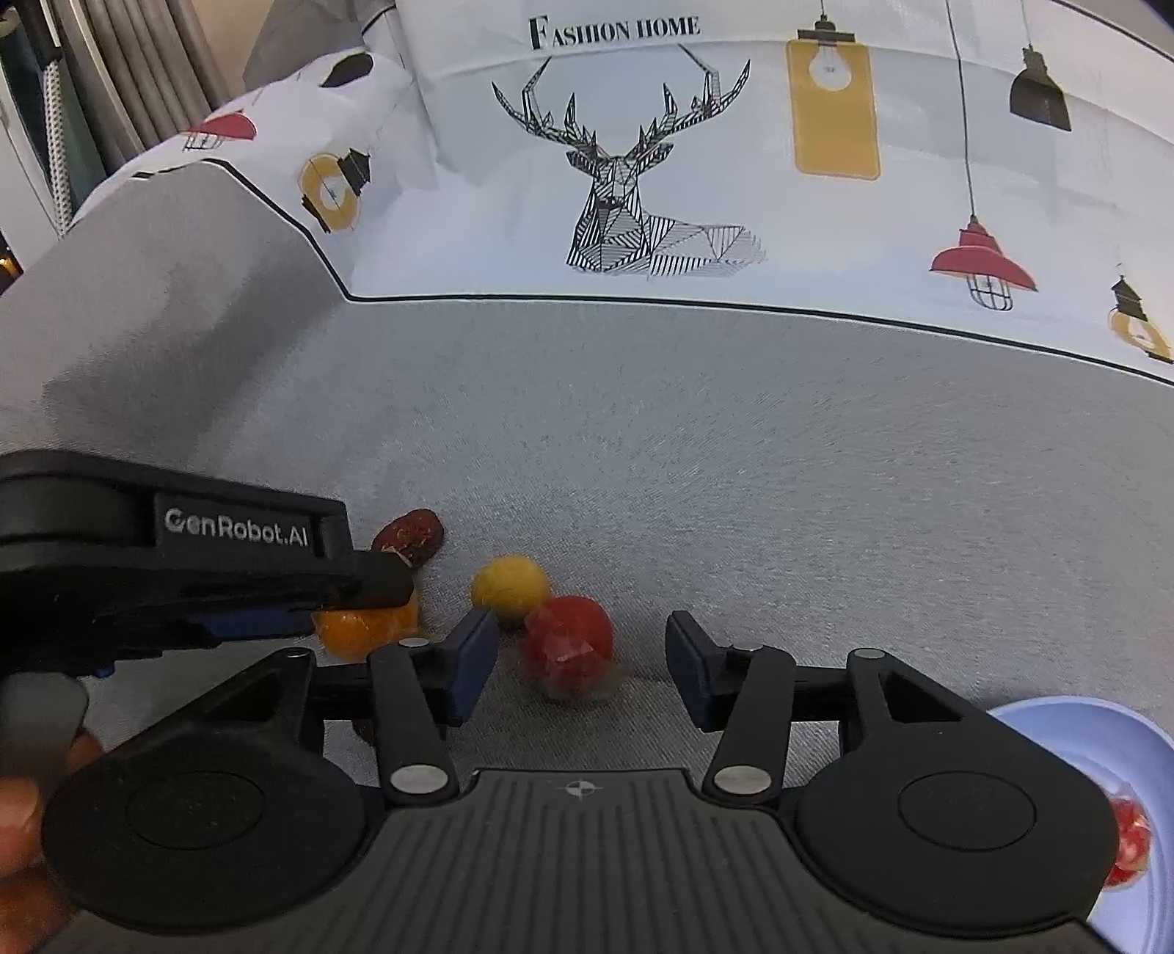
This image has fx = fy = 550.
Q1. Is the red ball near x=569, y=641 narrow enough for the robot's fingers, which open to 0.065 m? Write 1 for yes and 0 for no.
A1. 1

Q2. what move in the camera's directions, left/right, up/down and forward/back, gets the yellow fruit near x=511, y=584 to where the red ball near x=569, y=641 is? Measure in m.
A2. right by 0.020; down by 0.014; back by 0.019

